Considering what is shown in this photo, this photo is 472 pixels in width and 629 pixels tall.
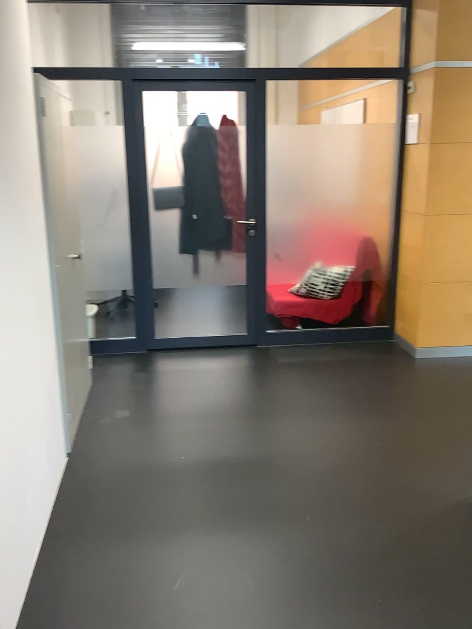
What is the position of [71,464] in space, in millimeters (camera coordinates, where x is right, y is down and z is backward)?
(-828, 755, -3060)

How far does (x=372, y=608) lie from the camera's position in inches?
82.4

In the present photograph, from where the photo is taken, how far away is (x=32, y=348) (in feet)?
7.83

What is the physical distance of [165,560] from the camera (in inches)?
92.2

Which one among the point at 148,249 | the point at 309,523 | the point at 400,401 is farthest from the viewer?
the point at 148,249

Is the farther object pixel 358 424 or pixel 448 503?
pixel 358 424

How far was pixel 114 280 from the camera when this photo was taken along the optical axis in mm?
4780

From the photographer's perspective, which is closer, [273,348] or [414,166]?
[414,166]

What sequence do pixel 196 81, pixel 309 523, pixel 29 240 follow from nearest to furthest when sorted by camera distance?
pixel 29 240, pixel 309 523, pixel 196 81

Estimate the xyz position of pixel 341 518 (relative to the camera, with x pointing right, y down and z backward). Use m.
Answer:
(0.45, 0.87, -2.60)

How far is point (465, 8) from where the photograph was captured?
4.05 meters

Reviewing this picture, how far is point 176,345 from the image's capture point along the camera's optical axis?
487cm

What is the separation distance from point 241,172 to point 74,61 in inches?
60.2

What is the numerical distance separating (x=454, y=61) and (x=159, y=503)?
3.46m

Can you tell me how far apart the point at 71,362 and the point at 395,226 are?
266 centimetres

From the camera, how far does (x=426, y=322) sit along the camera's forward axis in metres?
4.71

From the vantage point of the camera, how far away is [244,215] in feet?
15.5

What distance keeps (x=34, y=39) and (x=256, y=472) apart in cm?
323

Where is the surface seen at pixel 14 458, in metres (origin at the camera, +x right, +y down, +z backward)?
(-0.78, 0.51, -2.14)

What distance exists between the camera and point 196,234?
4.73 m

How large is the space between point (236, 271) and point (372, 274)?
1.13 metres

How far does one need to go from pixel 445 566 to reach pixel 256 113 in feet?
11.2
